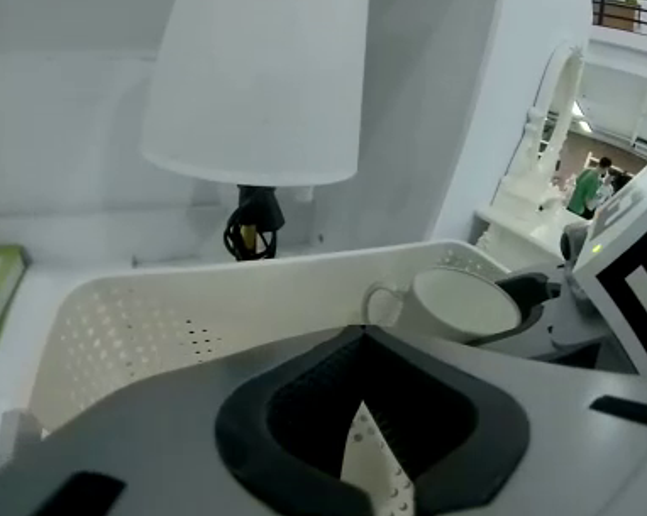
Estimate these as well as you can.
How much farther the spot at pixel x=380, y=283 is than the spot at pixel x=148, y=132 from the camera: 12.2 cm.
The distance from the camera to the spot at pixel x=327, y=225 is 41.7 cm.
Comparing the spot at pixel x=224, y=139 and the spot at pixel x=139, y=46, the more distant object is the spot at pixel x=139, y=46.
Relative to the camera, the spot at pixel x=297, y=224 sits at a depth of 45.8 cm.
